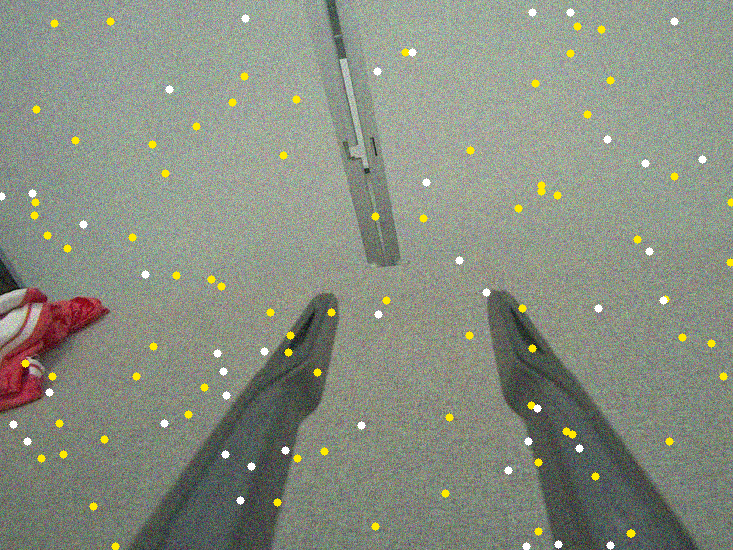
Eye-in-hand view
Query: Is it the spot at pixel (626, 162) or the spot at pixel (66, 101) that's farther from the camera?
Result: Comparing how far the spot at pixel (626, 162) and the spot at pixel (66, 101) are from the camera, the farther is the spot at pixel (66, 101).
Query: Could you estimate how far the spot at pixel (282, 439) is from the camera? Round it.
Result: The depth of the spot at pixel (282, 439) is 3 inches.
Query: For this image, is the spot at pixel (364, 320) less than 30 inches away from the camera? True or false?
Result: true
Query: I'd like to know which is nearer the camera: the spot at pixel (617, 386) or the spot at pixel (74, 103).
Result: In the depth comparison of the spot at pixel (617, 386) and the spot at pixel (74, 103), the closer one is the spot at pixel (617, 386).
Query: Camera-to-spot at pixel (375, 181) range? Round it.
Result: The z-distance from the camera to the spot at pixel (375, 181) is 30 inches.
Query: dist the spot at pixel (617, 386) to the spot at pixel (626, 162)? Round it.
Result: The estimated distance from the spot at pixel (626, 162) to the spot at pixel (617, 386) is 22 inches.
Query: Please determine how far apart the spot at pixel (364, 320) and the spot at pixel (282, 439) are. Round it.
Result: The straight-line distance between the spot at pixel (364, 320) and the spot at pixel (282, 439) is 12 inches.
